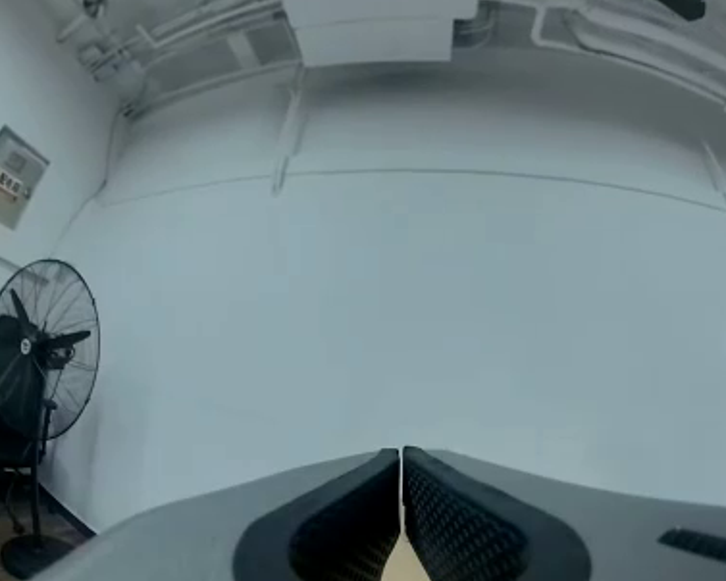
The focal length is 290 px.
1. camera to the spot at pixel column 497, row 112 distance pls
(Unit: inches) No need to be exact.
Approx. 55 inches
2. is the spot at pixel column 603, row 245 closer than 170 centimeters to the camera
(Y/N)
Y
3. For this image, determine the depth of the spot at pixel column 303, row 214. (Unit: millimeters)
Approx. 1346 millimeters
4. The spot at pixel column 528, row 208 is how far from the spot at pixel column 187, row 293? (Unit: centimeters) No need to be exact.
Approx. 163 centimeters
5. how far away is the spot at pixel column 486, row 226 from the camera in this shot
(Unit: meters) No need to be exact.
Approx. 1.16 meters
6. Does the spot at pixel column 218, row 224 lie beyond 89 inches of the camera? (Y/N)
N
